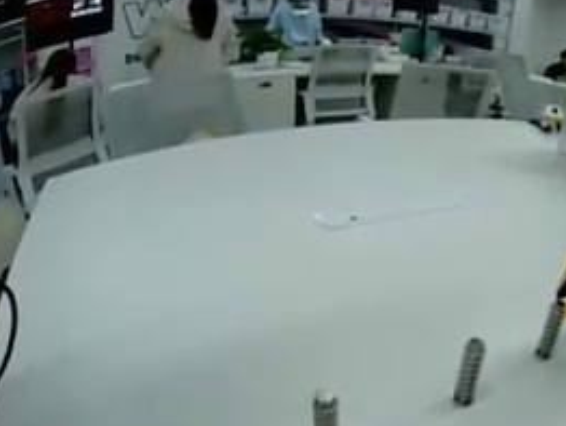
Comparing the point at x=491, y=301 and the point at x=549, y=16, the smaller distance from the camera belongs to the point at x=491, y=301.
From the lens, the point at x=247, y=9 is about 5.31 meters away.
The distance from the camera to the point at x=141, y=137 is 1.24 meters.
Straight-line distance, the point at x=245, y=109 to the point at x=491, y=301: 2.73 meters.
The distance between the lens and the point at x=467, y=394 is 0.30 meters.
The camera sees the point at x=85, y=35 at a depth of 2.90 meters.
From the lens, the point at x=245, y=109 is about 3.00 meters away.
